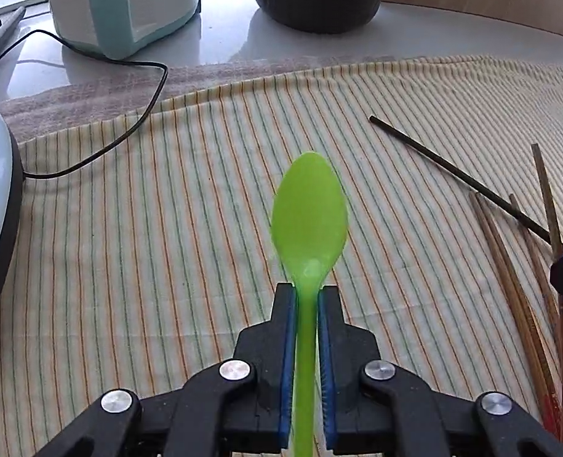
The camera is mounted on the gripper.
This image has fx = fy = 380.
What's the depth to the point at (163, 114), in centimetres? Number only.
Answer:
26.6
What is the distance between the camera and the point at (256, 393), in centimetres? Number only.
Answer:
7.9
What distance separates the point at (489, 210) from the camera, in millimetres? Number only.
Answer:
259
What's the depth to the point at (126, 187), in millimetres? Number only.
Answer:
237
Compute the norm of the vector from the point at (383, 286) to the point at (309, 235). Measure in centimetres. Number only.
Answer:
10.8
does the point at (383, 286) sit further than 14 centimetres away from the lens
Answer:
Yes.
